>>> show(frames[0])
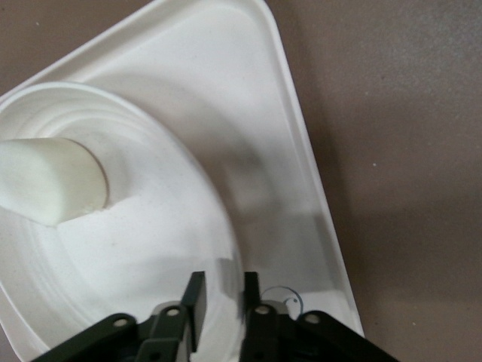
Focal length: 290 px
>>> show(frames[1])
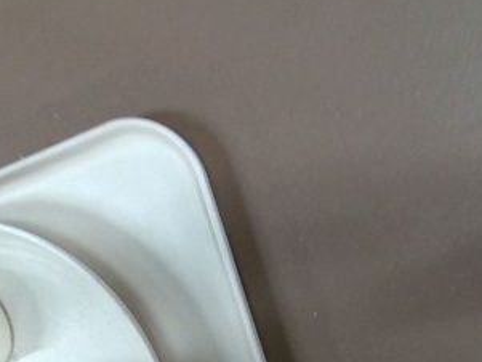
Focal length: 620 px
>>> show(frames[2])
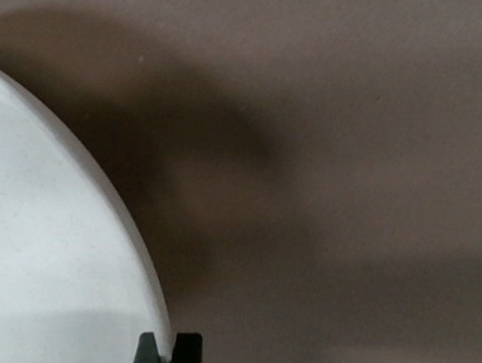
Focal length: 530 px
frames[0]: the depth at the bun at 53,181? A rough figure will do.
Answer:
6 in
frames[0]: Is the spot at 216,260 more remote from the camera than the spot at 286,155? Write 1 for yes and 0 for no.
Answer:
1
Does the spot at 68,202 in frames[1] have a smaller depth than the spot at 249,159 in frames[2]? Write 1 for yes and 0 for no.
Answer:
0
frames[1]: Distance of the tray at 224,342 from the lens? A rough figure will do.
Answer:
10 in
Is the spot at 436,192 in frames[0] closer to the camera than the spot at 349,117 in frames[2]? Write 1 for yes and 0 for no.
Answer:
1
